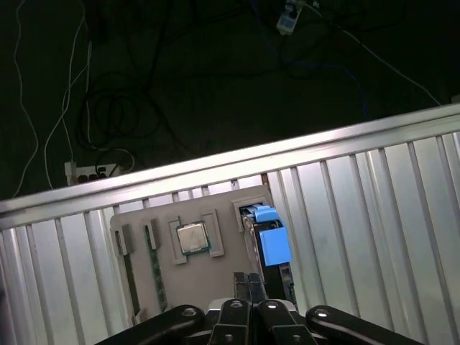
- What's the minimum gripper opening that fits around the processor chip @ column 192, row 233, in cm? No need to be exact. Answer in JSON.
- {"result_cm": 3}
